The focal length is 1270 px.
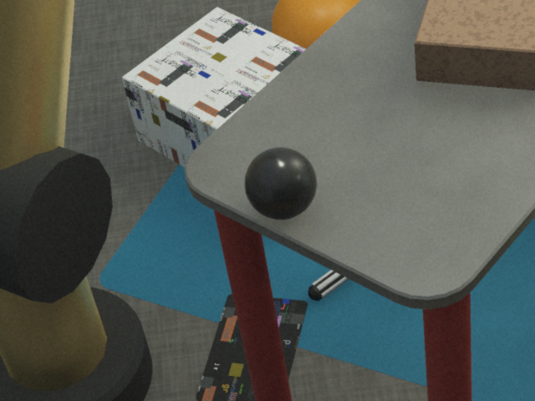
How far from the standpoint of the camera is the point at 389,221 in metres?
0.54

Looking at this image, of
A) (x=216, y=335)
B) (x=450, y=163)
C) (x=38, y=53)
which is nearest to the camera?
(x=450, y=163)

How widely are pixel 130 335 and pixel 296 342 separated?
0.10 metres

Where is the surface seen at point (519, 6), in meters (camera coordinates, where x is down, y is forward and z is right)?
(-0.090, 0.590, 0.117)

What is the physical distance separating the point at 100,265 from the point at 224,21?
208 mm

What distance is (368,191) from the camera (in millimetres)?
550

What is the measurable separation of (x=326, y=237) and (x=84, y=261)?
0.20 m

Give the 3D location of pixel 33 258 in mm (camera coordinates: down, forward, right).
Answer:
(30, 652, -120)

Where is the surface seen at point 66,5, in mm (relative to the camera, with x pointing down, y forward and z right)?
(-98, 639, -101)

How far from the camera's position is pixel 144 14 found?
106.8 centimetres

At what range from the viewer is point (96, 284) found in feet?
2.82

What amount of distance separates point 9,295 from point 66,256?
0.141 feet

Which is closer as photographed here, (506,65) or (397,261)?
(397,261)

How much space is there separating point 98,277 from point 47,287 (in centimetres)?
19.3

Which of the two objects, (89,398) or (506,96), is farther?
(89,398)

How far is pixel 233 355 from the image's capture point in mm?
800

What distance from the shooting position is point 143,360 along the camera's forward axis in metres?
0.77

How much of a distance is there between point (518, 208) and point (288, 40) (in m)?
0.44

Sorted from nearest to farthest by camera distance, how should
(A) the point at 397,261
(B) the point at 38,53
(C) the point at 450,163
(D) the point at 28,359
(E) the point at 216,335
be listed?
1. (A) the point at 397,261
2. (C) the point at 450,163
3. (B) the point at 38,53
4. (D) the point at 28,359
5. (E) the point at 216,335

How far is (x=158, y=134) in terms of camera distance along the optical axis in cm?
92.6

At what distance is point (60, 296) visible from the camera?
0.68 m

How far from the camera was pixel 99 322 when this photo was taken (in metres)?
0.76
